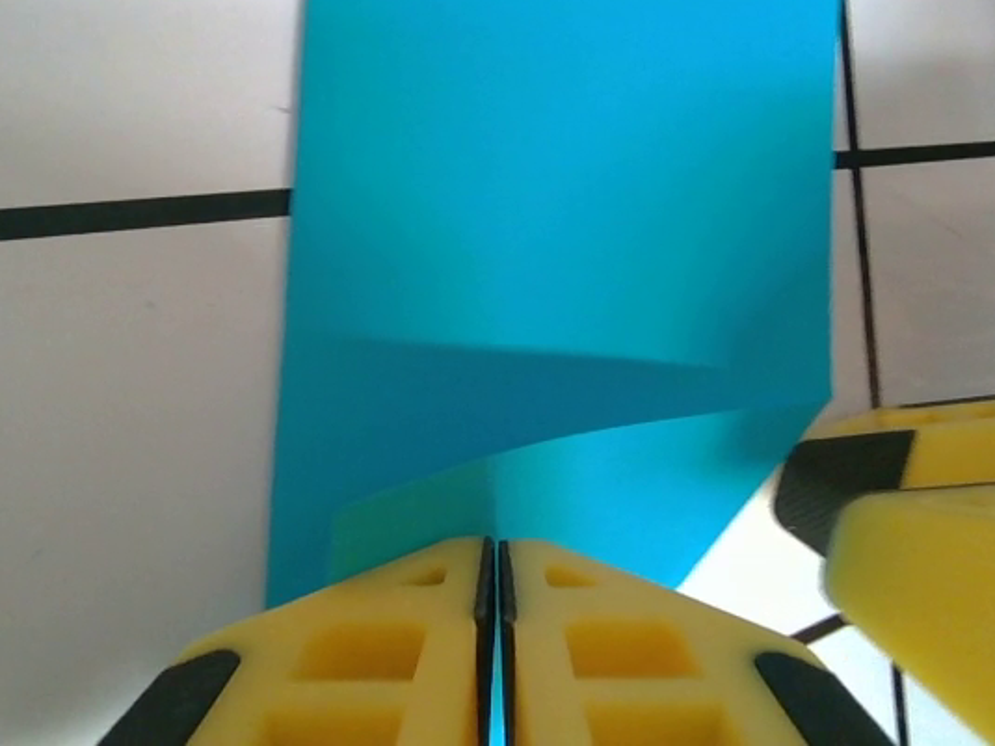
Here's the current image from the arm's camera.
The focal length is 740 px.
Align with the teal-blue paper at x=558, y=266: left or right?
Right
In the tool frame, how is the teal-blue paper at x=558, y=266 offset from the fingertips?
1.0 cm to the right, then 2.3 cm up, then 4.5 cm forward
